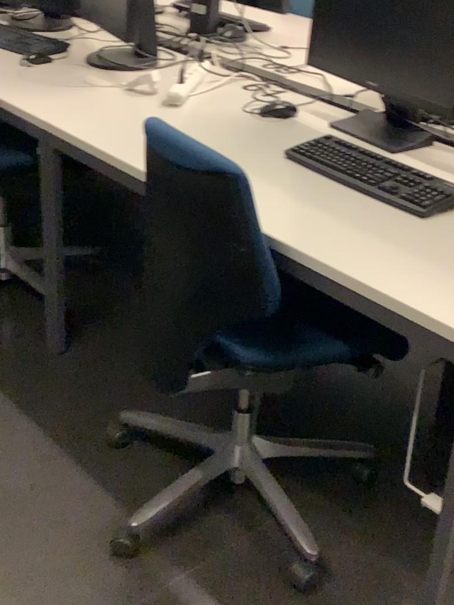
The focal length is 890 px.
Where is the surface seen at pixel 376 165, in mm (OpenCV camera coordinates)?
(368, -337, 2165)

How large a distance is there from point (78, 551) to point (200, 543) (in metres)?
0.27

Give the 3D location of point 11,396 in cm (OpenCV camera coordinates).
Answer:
(-60, 26, 249)

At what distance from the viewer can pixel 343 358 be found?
1.98 metres

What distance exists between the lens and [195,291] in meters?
1.75

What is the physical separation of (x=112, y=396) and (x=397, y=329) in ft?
3.41

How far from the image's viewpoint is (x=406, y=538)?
6.84 ft

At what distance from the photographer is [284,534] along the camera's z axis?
6.51ft

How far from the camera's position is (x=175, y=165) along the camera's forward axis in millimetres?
1644

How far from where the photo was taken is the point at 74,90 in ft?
8.61

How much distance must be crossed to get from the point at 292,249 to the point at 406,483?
2.08 feet

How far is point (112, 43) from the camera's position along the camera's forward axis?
122 inches

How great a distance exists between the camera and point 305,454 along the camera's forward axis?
7.20 ft

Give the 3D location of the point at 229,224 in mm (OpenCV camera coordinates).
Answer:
(5, -145, 1640)

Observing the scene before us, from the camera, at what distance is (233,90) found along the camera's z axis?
2.69m
